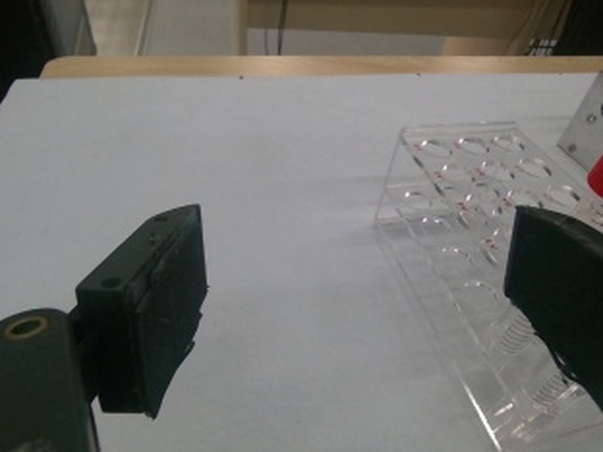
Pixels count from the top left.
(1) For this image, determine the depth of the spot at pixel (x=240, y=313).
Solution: It's about 22.2 centimetres away.
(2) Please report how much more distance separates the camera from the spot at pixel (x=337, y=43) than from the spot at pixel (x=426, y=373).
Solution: Looks like 192.1 centimetres.
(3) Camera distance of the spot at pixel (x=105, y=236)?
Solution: About 25.4 centimetres.
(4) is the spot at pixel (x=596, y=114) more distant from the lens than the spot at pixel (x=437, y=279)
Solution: yes
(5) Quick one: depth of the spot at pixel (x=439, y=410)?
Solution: I'd say 19.3 centimetres.
